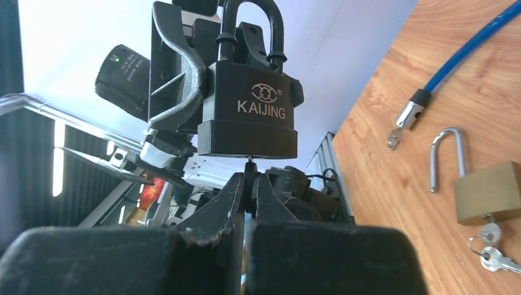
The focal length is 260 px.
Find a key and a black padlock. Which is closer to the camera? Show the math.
Key: at (491, 232), depth ≈ 22.1 cm
Black padlock: at (244, 129), depth ≈ 13.5 cm
Comparison: 13.5 < 22.1
Answer: black padlock
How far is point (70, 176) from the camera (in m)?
3.703
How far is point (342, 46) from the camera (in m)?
0.658
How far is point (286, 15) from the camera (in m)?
0.645
